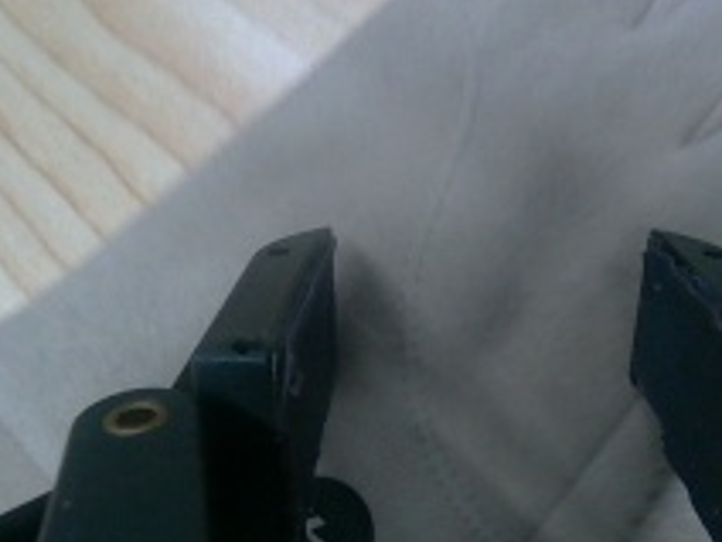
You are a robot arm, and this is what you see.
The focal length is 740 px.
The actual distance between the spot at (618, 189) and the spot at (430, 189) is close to 0.03 meters.
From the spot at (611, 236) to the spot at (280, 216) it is 0.05 meters.
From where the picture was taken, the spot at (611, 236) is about 0.10 meters away.
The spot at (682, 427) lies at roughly 0.08 meters from the camera.
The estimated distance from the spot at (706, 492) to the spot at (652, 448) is 0.02 meters.
